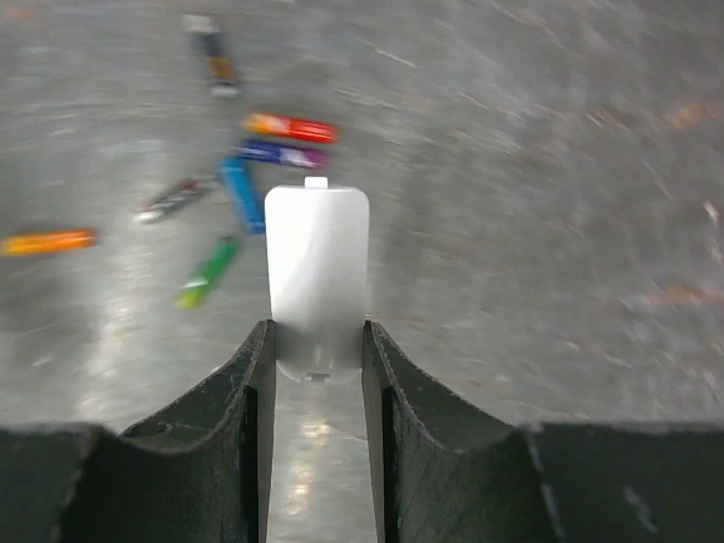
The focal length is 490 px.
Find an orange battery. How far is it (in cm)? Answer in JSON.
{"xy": [29, 243], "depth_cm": 25.4}
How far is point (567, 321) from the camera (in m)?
0.28
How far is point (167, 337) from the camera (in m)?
0.27
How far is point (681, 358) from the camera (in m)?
0.28
